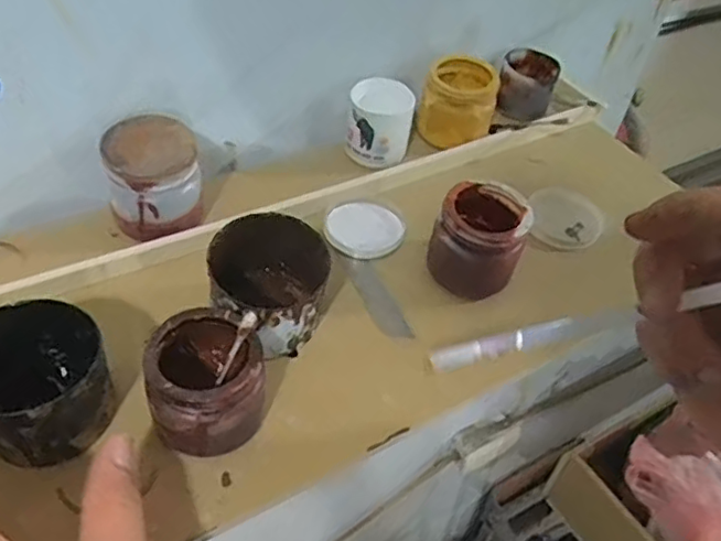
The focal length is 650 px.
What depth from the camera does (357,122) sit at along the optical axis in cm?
46.4

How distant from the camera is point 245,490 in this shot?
321 mm

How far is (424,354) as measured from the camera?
38.2 cm

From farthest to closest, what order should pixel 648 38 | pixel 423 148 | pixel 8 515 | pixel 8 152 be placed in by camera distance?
pixel 648 38 > pixel 423 148 > pixel 8 152 > pixel 8 515

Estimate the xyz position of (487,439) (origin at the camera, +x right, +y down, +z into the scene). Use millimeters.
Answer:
(211, 279, 1077)

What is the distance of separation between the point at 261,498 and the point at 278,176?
0.814 feet

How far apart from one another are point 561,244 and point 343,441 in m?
0.213

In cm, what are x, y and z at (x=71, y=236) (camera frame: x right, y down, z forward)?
(-18.5, -2.2, 41.7)

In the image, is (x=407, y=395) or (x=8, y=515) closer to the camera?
(x=8, y=515)

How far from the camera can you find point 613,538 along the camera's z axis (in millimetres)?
1008

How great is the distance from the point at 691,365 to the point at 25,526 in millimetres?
302

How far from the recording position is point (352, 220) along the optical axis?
0.445 meters

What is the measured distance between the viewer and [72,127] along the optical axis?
39.3cm

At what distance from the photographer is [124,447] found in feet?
0.926

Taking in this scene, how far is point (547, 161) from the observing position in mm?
511

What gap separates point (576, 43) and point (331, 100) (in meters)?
0.285

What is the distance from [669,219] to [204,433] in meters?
0.221

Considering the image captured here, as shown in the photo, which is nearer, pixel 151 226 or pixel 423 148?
pixel 151 226

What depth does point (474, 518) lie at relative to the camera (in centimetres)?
141.3

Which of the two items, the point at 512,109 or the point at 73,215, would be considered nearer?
the point at 73,215

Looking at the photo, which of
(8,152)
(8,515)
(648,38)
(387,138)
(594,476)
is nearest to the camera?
(8,515)

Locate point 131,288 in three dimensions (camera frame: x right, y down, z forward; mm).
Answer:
(-137, 11, 390)

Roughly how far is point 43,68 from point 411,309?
0.253 metres
